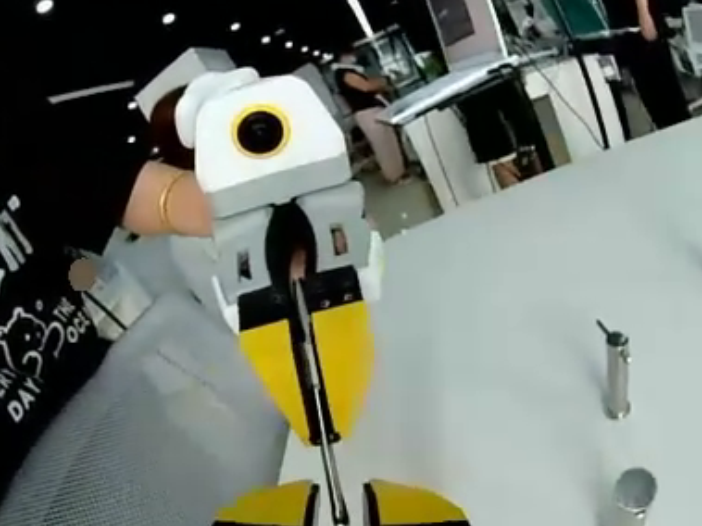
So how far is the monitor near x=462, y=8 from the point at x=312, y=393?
Estimated: 82.0 centimeters.
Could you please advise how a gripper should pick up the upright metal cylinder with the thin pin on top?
Grip its body gently from the sides.
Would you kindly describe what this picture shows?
A white and yellow gripper device with a round camera lens is held over a pale table with small metal cylinders, while people and equipment are visible in the room behind.
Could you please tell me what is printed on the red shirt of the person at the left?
The shirt is black, with white lettering and a bear drawing.
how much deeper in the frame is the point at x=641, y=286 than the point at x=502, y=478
The point at x=641, y=286 is farther by 7.1 centimeters.
